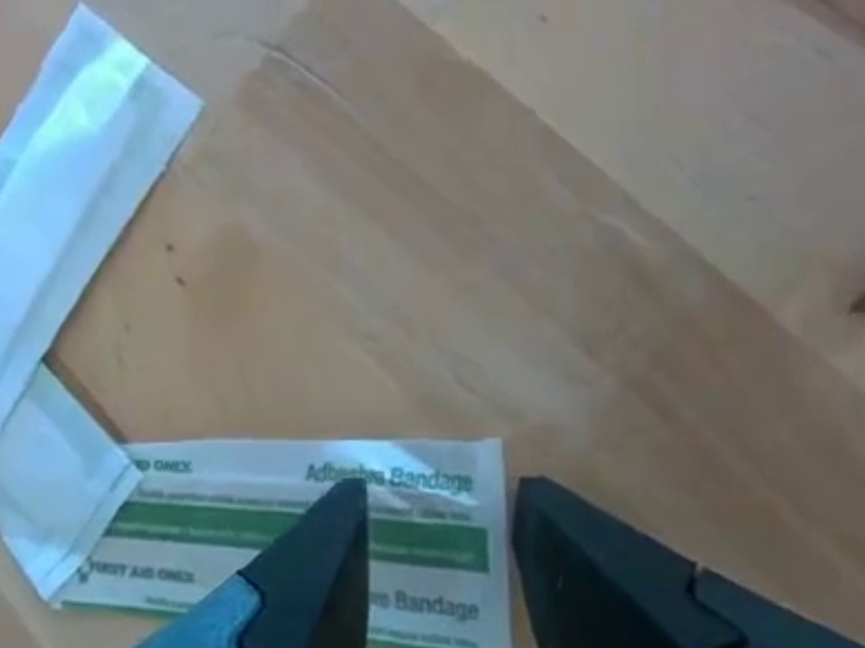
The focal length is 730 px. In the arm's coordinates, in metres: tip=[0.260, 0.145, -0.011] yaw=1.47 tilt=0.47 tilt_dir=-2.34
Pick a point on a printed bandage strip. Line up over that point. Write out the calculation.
Printed bandage strip: at (428, 541)
Spot straight below the gripper: (467, 510)
Error right in the picture ≈ -0.006 m
Error up in the picture ≈ -0.006 m
Picture right, in the arm's axes = (cos(yaw), sin(yaw)) = (cos(1.47), sin(1.47)) = (0.101, 0.995)
Picture up, in the arm's axes = (-sin(yaw), cos(yaw)) = (-0.995, 0.101)
Move = error right × picture right + error up × picture up = -0.006 × (0.101, 0.995) + (-0.006) × (-0.995, 0.101) = (0.005, -0.007) m
Goal = tip + move = (0.260, 0.145) + (0.005, -0.007) = (0.265, 0.138) m
Length of the move = √(0.005² + (-0.007)²) = 0.009 m
Lined up to begin with (within 0.02 m)? 0.009 < 0.02, so yes
